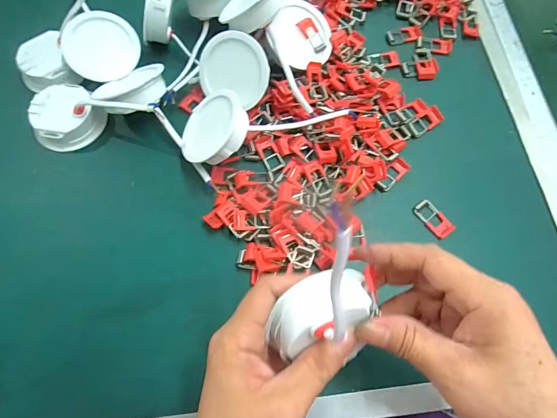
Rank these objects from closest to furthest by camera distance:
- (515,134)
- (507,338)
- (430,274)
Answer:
(507,338) → (430,274) → (515,134)

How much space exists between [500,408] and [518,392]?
1.1cm

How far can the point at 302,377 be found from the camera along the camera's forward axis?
0.619ft

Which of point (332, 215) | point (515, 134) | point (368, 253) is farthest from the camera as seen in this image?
point (515, 134)

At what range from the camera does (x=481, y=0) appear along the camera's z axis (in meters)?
0.41

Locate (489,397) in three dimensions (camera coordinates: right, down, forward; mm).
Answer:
(99, 89, 169)

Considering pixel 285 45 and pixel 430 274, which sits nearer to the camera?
pixel 430 274

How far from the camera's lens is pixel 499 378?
16.9cm

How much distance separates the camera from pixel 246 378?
0.620 ft

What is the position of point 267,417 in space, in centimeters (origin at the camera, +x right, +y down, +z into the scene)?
(-0.5, 10.3, 17.7)

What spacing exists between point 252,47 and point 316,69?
0.07m

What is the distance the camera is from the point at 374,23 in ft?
1.34

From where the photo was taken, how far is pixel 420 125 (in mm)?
360

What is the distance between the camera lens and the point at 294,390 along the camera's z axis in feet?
0.60

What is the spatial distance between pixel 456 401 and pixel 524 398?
2.9 centimetres

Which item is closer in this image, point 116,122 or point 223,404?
point 223,404

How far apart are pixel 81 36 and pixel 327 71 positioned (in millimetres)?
247

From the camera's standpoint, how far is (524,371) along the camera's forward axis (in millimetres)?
166

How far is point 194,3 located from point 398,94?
0.23 metres

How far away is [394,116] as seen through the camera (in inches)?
14.33

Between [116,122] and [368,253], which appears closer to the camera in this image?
[368,253]

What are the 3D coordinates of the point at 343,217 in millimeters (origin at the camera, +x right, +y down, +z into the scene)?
(58, 7, 322)

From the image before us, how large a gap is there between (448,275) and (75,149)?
1.141 feet
